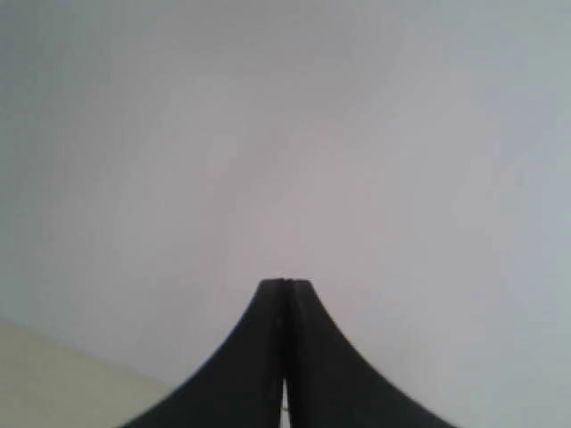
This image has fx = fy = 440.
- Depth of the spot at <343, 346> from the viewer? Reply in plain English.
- The camera sees the spot at <343, 346> at a depth of 3.3 in.
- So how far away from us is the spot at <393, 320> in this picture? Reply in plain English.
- Measured from the camera, the spot at <393, 320> is 23.1 in away.
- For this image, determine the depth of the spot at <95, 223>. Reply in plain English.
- In this image, the depth of the spot at <95, 223> is roughly 24.9 in.
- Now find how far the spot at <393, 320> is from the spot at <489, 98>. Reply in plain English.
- The direct distance between the spot at <489, 98> and the spot at <393, 320> works out to 12.0 in.
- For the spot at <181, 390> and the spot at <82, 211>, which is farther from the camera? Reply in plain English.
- Comparing how far the spot at <181, 390> and the spot at <82, 211> are from the camera, the farther is the spot at <82, 211>.
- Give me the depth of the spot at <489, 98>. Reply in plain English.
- The distance from the camera to the spot at <489, 98> is 20.9 in.
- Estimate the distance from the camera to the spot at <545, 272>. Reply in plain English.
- In this image, the depth of the spot at <545, 272> is roughly 22.4 in.
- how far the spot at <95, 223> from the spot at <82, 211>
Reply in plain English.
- The spot at <95, 223> and the spot at <82, 211> sit about 1.0 in from each other.
